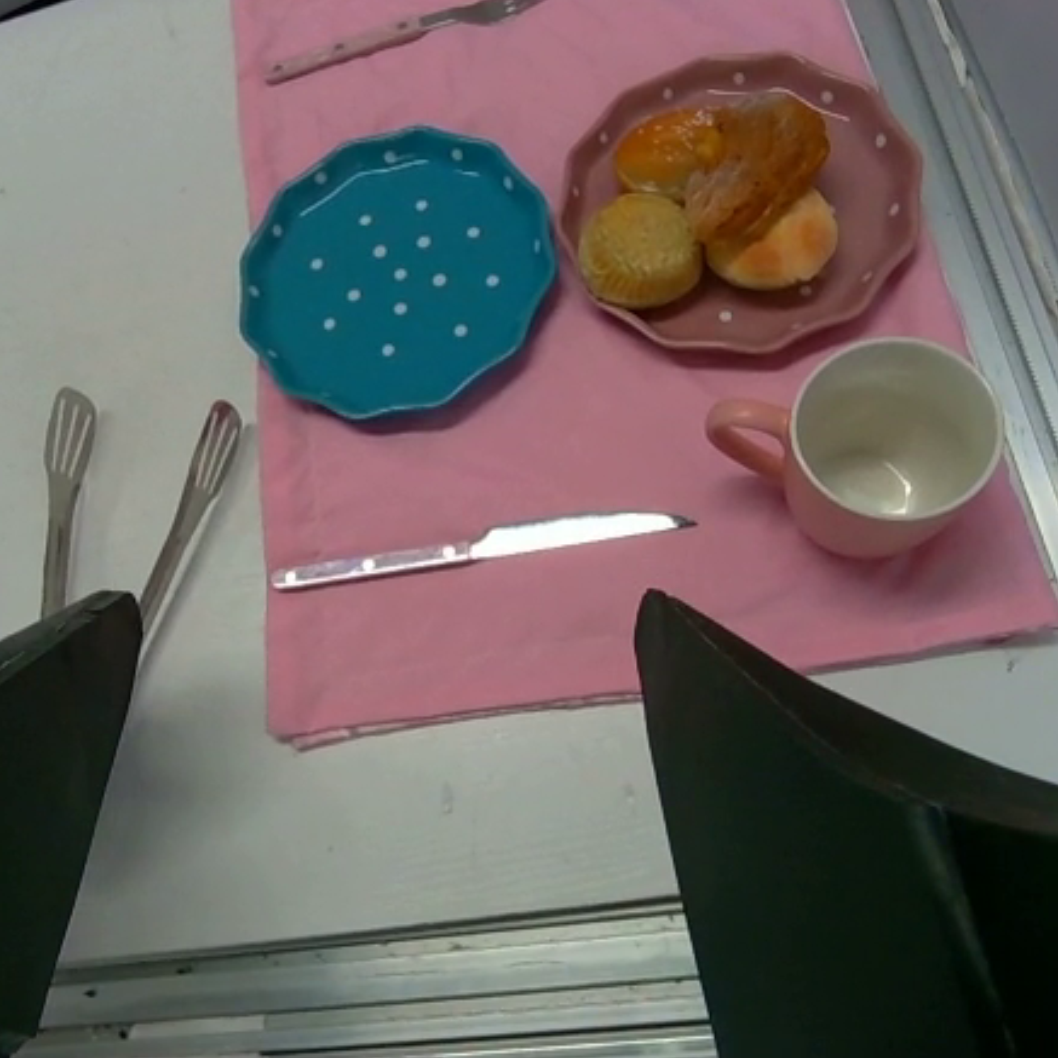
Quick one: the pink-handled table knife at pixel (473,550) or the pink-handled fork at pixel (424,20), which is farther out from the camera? the pink-handled fork
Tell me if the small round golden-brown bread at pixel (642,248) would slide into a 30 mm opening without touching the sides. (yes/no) no
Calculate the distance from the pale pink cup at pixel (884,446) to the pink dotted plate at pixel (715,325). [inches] roughly 4.5 in
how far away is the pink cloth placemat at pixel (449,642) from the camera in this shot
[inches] roughly 20.1 in
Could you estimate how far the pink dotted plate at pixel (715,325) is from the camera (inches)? roughly 20.5 in
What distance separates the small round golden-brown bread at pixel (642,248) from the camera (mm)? roughly 503 mm
